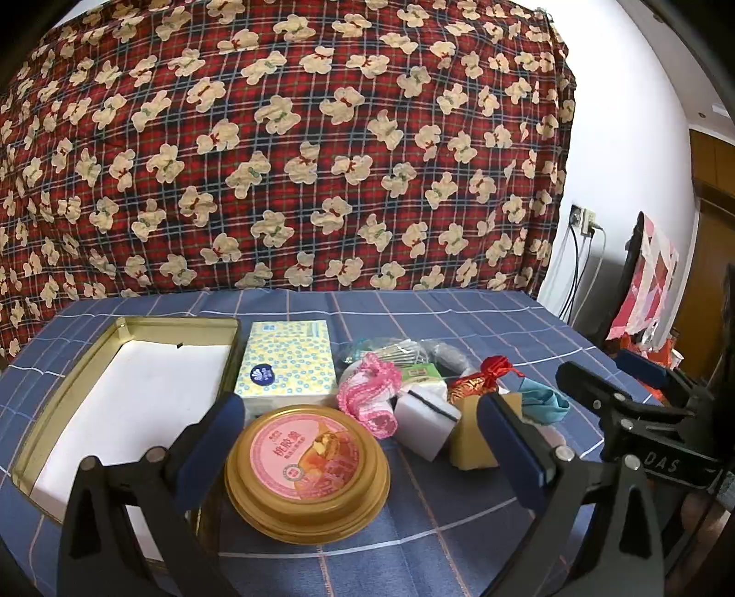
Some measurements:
Between the surface at column 487, row 507 and the surface at column 221, row 347, the object deeper in the scene is the surface at column 221, row 347.
Between the surface at column 397, row 370 and the surface at column 572, row 244, the object deeper in the scene is the surface at column 572, row 244.
Between the surface at column 335, row 478 and the surface at column 483, row 211, the object deeper in the scene is the surface at column 483, row 211.
The camera sees the surface at column 147, row 198 at a depth of 35.7 centimeters.
In the real scene, the surface at column 335, row 478 and the surface at column 572, row 244 are separated by 95.4 centimeters, point to point.
